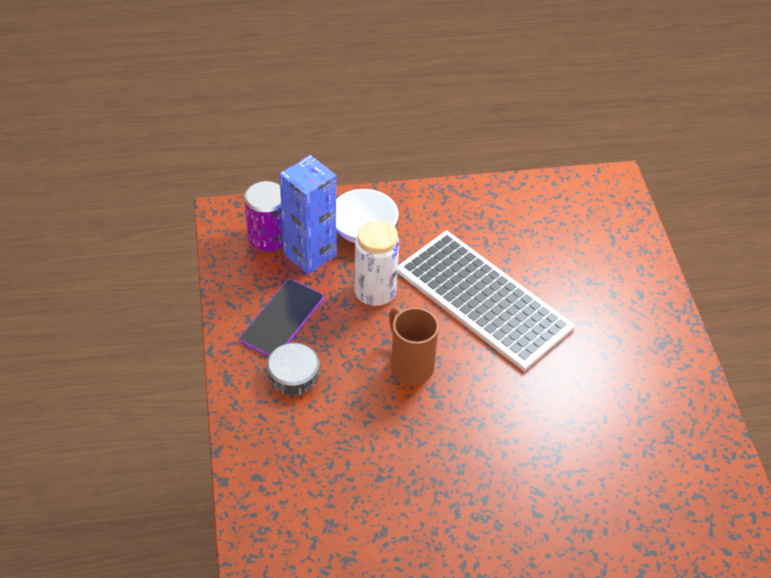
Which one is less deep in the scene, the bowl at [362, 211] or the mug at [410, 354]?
The mug.
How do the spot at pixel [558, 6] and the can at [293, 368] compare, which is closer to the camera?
The can at [293, 368].
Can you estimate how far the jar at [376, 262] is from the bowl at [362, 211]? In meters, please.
0.25 metres.
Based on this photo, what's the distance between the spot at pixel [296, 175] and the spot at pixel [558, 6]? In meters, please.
2.28 metres.
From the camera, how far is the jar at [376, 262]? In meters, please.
1.90 metres.
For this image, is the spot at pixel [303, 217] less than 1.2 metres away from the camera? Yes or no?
No.
